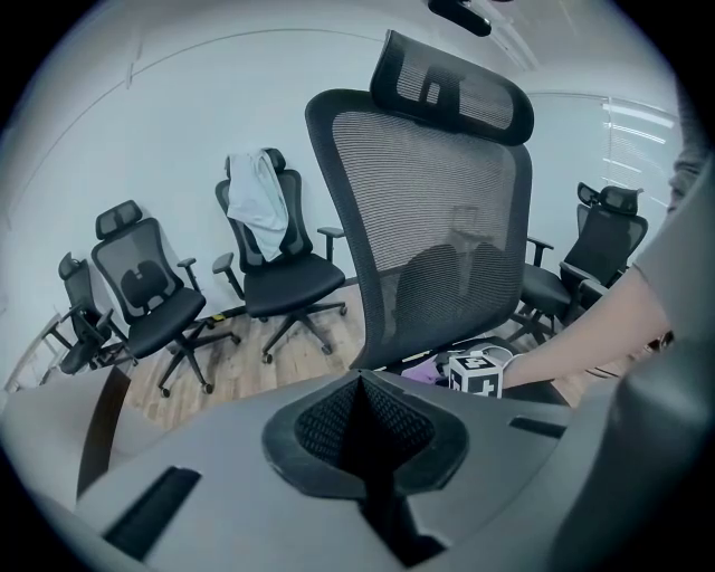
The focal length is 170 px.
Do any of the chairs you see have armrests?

Yes, some of the chairs have armrests.

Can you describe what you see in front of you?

I see a room with several black mesh office chairs on a wood-look floor, with one chair close in front of me and a person's arm reaching in from the right.

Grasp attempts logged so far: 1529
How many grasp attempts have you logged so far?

I have logged 1529 grasp attempts so far.

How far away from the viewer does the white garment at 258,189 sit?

Around 766 mm.

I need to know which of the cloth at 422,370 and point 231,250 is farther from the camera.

My answer is point 231,250.

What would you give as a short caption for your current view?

Office chairs along a pale wall

